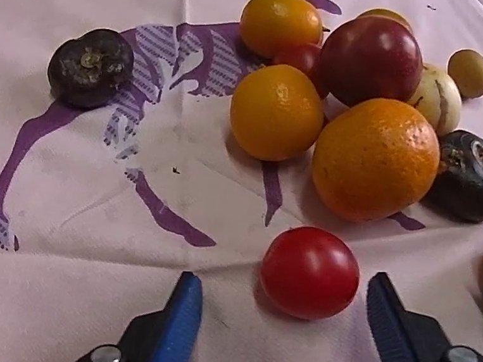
Operator: quick q: the big orange seen at column 378, row 153 or the small red tomato seen at column 307, row 267, which is smaller in real life?
Robot: the small red tomato
Operator: With respect to the small red tomato seen at column 307, row 267, what is the relative position of the big orange seen at column 378, row 153 along the camera's left/right, up/down and forward/back axes?
Robot: 0.022 m right, 0.034 m up and 0.006 m forward
Operator: Image-space vertical direction of the dark brown fruit seen at column 90, row 67 relative to the big orange seen at column 378, row 153: up or down?
Robot: up
Operator: right or left: where does the dark brown fruit seen at column 90, row 67 have to go to get to the big orange seen at column 378, row 153?
Robot: right
